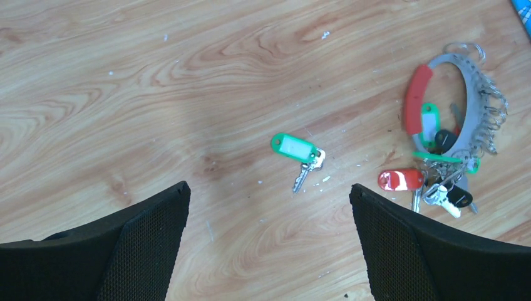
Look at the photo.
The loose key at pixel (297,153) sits two hundred eighty-two millimetres from the camera.
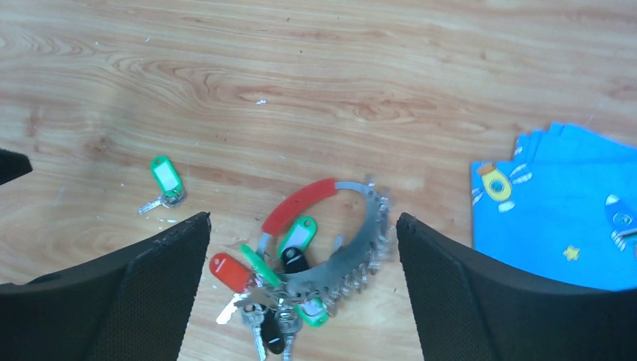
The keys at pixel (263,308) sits two hundred ninety-one millimetres from the camera.
